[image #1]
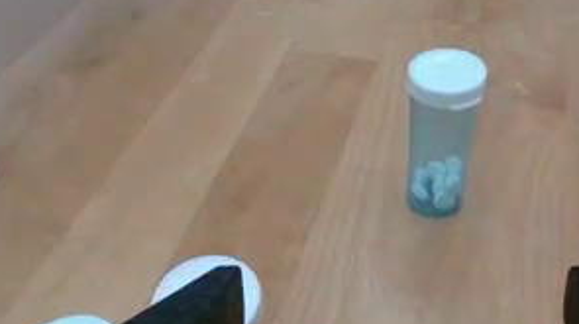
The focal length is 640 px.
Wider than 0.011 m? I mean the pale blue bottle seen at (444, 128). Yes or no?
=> Yes
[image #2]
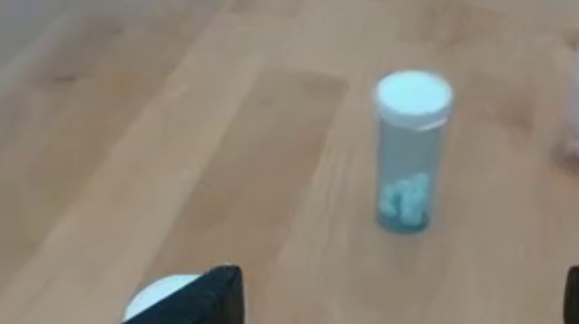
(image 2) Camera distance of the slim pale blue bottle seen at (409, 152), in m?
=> About 0.225 m
